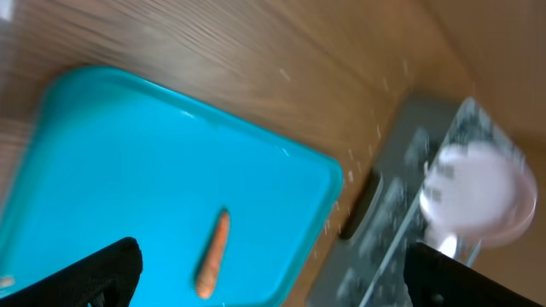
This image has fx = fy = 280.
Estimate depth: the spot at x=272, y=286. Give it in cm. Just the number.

49.6

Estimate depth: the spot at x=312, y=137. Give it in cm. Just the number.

42.8

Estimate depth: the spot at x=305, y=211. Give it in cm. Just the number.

47.7

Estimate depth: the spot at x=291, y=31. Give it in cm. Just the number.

34.9

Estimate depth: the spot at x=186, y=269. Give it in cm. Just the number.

38.0

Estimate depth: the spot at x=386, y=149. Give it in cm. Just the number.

53.2

